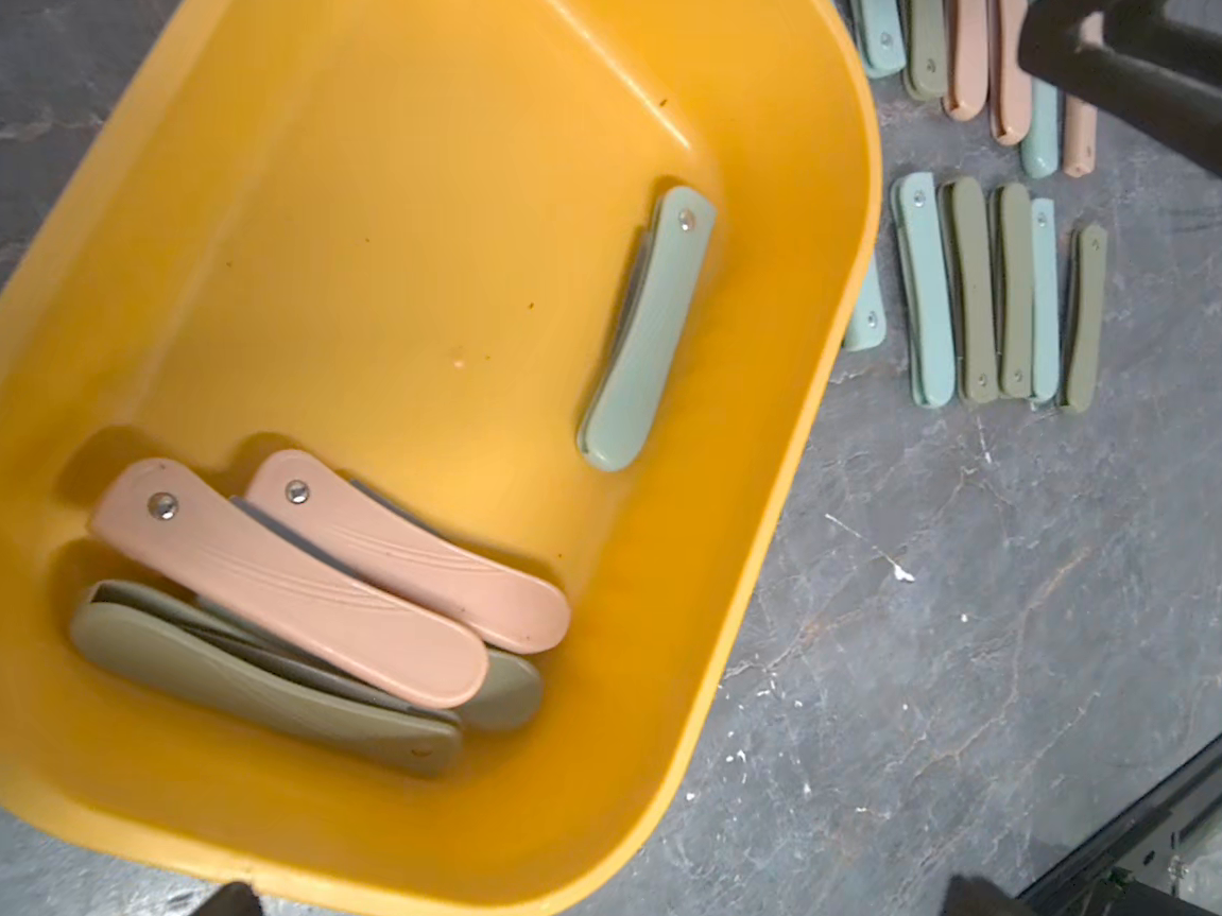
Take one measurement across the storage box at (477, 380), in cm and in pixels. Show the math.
Actual size ≈ 16.7 cm
Edge pixels: (43, 226), (787, 491)
Size in the image = √((787 - 43)² + (491 - 226)²) = 790 px
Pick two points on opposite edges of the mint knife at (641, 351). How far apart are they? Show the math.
Actual size ≈ 9.8 cm
Edge pixels: (602, 470), (694, 190)
Size in the image = √((694 - 602)² + (470 - 190)²) = 295 px
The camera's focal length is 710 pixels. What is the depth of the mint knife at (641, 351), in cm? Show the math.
Distance = focal length · actual size / size in the image = 710 · 9.8 / 295 = 23.6 cm
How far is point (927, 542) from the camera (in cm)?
34.1
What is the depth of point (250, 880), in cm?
13.2
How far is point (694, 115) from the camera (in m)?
0.244
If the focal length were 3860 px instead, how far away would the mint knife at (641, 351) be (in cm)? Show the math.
Distance = focal length · actual size / size in the image = 3860 · 9.8 / 295 = 128.2 cm
